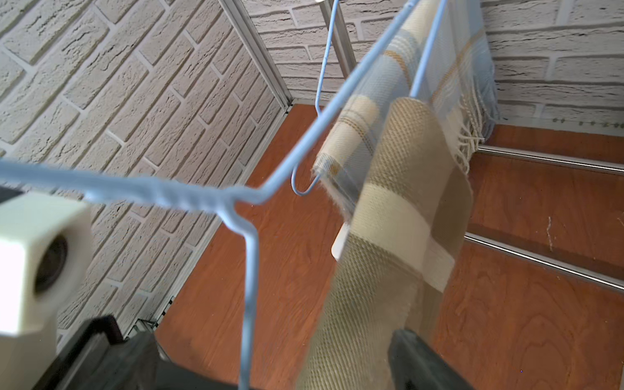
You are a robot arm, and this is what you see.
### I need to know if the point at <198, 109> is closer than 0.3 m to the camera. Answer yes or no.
No

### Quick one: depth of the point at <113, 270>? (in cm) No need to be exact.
60

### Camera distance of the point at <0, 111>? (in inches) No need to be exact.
15

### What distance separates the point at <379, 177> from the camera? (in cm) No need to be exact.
19

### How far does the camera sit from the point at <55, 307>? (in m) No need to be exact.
0.08

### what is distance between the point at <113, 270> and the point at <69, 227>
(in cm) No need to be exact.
66

